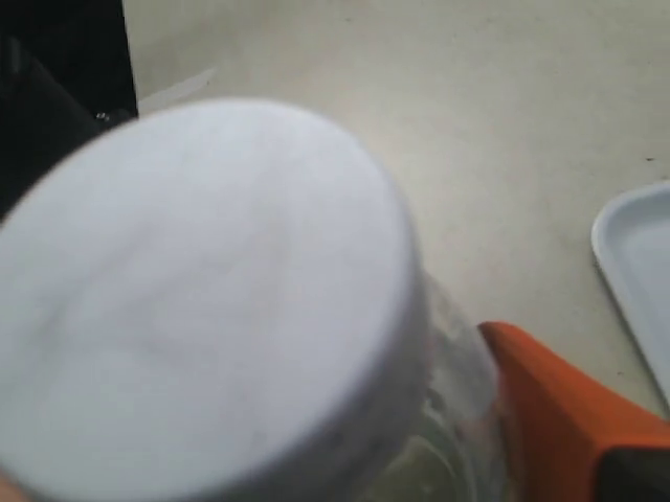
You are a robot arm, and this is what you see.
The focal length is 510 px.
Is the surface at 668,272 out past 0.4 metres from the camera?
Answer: No.
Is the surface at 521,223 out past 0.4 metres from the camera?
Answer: No.
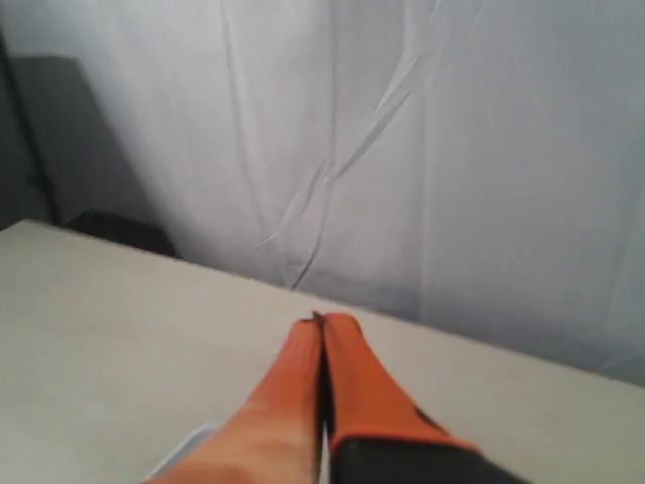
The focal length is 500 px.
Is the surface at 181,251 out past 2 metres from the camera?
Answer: No.
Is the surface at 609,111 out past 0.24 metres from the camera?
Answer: Yes.
